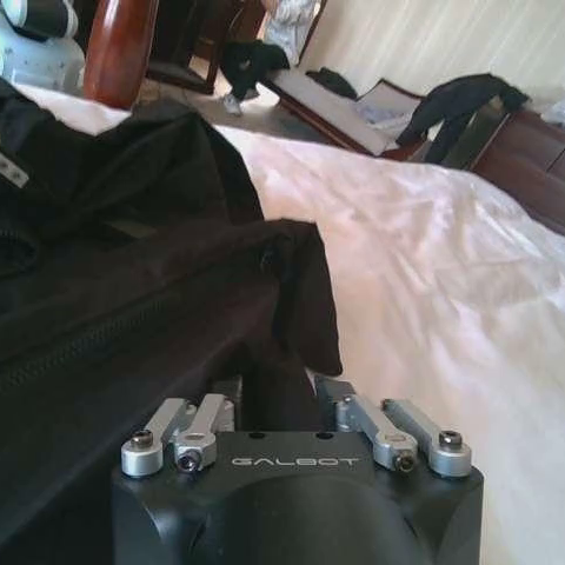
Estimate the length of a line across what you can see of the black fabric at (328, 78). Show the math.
True span ≈ 44.2 cm
Edge pixels: (311, 70), (357, 93)
Apparent span = sqrt((357 - 311)^2 + (93 - 70)^2) = 51 px
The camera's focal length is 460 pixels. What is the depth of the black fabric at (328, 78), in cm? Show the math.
Distance from the camera = focal length * true span / apparent span = 460 * 44.2 / 51 = 398.7 cm
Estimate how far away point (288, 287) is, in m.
0.36
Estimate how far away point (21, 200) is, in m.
0.30
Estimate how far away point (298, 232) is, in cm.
37.6
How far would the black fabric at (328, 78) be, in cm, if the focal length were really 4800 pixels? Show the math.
Distance from the camera = focal length * true span / apparent span = 4800 * 44.2 / 51 = 4160.0 cm
